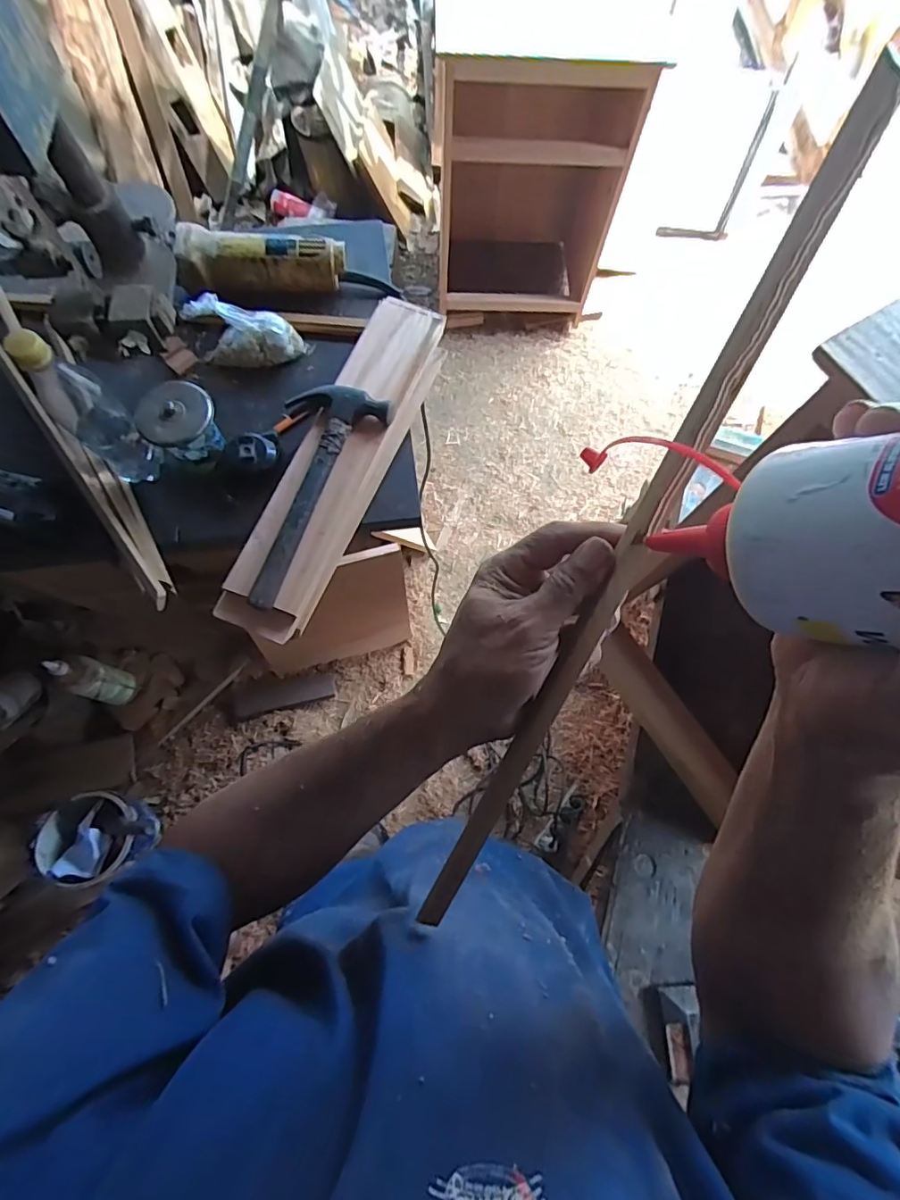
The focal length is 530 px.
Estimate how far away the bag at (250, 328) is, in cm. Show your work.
Edge pixels: (178, 311), (307, 351)
True size: about 16.9 cm
Size in the image = sqrt((307 - 178)^2 + (351 - 311)^2) = 135 px
Depth = focal length * true size / size in the image = 530 * 16.9 / 135 = 66.3 cm
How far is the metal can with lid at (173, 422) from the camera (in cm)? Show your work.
Edge pixels: (134, 424), (216, 424)
True size: about 9.4 cm
Size in the image = 216 - 134 = 82 px
Depth = focal length * true size / size in the image = 530 * 9.4 / 82 = 60.8 cm
